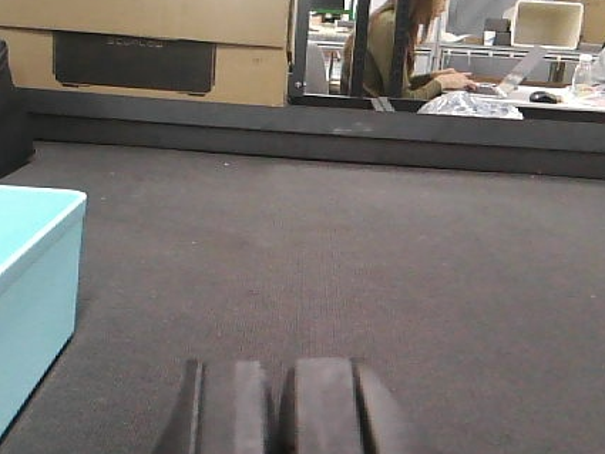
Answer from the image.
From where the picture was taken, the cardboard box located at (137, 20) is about 1043 mm away.
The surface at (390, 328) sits 537 mm from the camera.
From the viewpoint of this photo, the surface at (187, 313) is 539 mm away.
